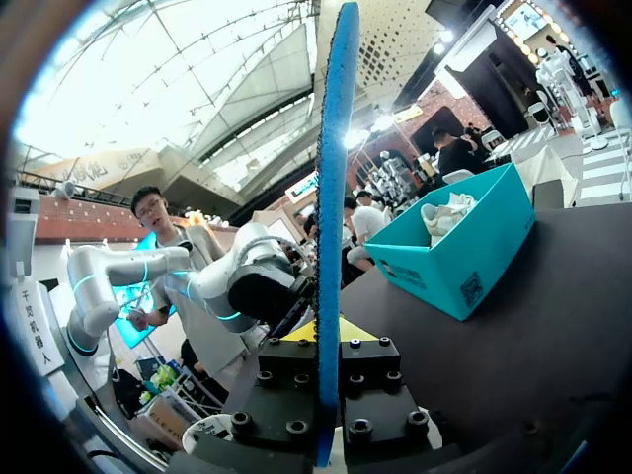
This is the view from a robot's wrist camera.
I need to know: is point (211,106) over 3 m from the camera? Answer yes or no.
yes
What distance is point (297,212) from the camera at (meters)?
6.87 m, roughly.
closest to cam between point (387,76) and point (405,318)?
Pretty sure it's point (405,318).
